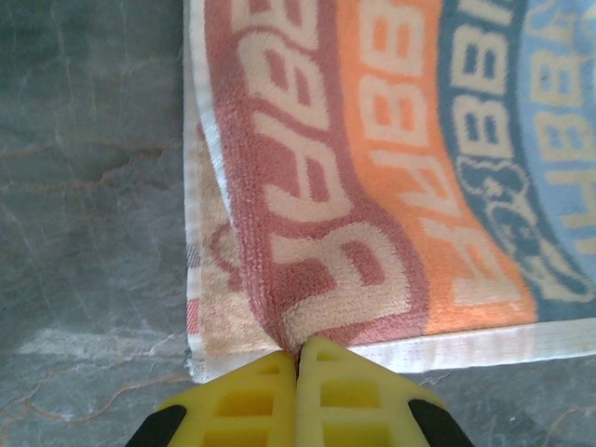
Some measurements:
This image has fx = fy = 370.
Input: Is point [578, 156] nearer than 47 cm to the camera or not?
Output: yes
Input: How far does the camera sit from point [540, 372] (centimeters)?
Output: about 27.5 cm
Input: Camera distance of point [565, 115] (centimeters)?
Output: about 22.6 cm
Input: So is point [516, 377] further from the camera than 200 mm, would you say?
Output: yes
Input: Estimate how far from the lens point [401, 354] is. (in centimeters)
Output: about 10.8 cm
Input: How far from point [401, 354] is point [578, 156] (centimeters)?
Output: about 19.9 cm
